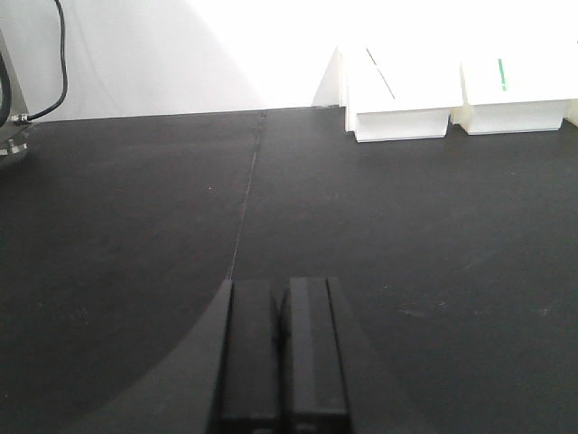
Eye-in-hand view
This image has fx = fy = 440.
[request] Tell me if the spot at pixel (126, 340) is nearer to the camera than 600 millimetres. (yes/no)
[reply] Yes.
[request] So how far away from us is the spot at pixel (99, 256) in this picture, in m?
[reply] 0.445 metres.
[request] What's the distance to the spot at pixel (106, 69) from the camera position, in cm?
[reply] 82.7 centimetres.
